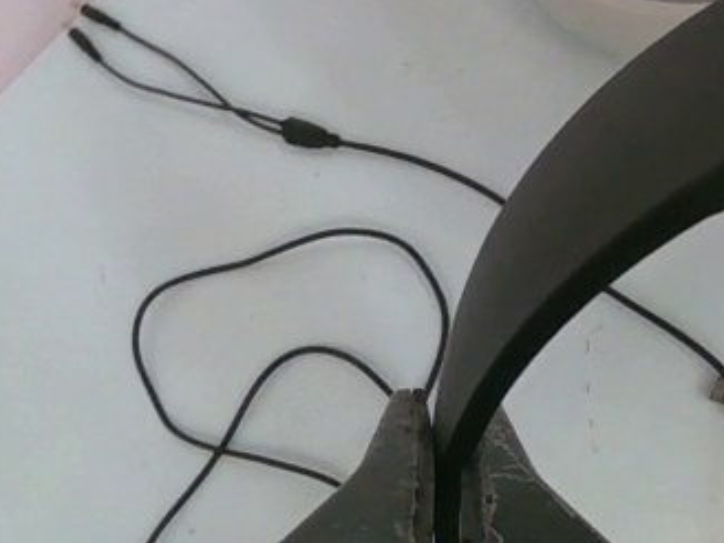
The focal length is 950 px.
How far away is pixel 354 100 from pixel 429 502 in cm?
44.3

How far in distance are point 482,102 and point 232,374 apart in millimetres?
195

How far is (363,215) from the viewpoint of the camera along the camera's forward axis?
0.504 metres

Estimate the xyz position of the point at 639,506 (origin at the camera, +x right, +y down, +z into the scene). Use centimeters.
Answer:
(12.0, 10.2, 39.8)

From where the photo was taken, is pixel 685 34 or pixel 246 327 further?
pixel 246 327

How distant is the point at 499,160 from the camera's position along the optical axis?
0.473 metres

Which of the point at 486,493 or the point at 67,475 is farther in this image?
the point at 67,475

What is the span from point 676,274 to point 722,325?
1.23 inches

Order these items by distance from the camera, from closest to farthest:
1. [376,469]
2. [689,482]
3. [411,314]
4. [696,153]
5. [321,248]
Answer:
[696,153]
[376,469]
[689,482]
[411,314]
[321,248]

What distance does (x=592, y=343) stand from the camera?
42.7cm

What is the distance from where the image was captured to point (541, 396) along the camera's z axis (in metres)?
0.432

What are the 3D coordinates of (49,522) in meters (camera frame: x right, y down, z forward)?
(-0.175, 0.142, 0.554)

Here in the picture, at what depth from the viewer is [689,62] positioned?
88mm

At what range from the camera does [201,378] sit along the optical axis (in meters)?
0.527

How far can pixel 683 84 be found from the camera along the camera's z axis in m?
0.087

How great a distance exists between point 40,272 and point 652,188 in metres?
0.567

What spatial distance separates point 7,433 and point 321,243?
0.230m

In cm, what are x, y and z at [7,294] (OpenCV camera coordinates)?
(-21.7, 1.5, 61.4)

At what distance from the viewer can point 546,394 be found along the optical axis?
0.432 metres

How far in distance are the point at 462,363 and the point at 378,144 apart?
1.352ft

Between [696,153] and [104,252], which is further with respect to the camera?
[104,252]

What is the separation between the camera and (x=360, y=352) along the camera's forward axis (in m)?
0.483

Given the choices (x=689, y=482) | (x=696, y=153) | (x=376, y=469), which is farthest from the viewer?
(x=689, y=482)
